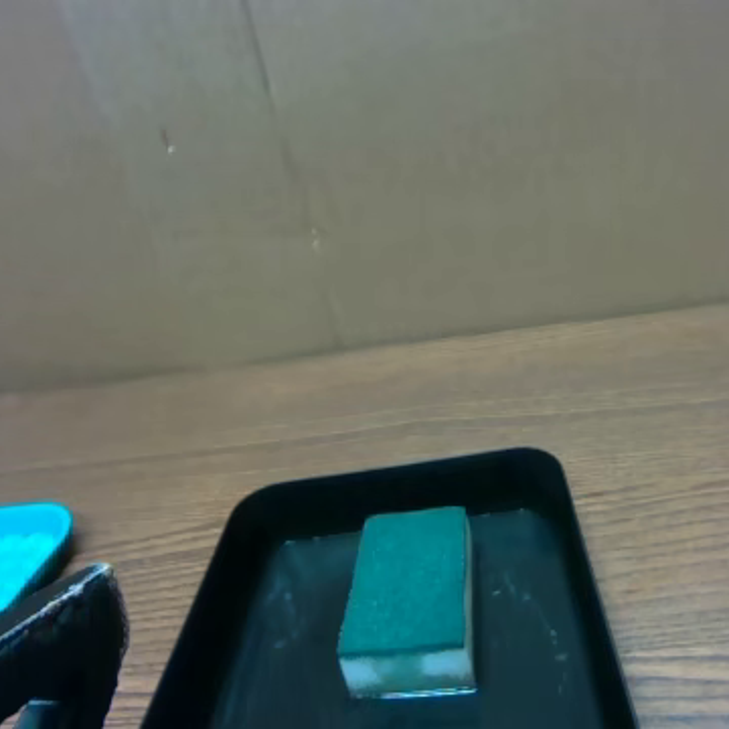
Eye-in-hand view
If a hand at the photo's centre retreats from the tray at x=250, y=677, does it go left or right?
right
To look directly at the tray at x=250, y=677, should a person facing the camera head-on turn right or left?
right
